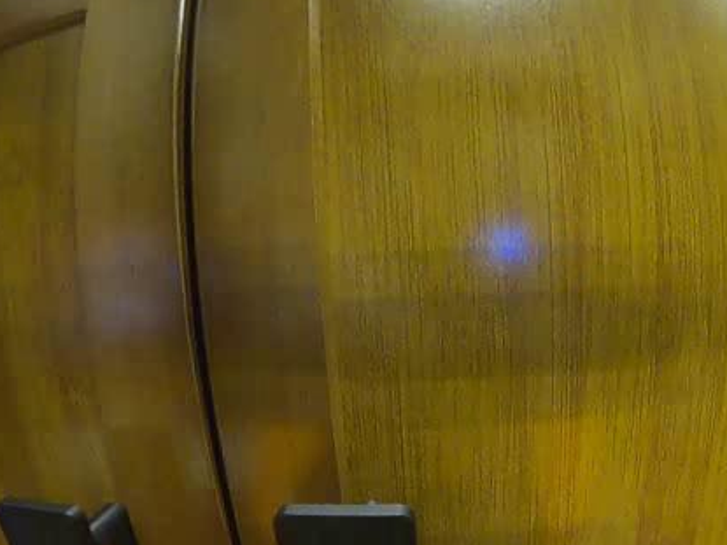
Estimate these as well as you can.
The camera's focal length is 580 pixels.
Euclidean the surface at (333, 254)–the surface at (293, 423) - 2 inches
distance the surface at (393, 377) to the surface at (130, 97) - 4 inches
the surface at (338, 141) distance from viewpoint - 5 inches
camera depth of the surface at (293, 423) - 5 inches
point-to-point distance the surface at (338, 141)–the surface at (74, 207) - 3 inches
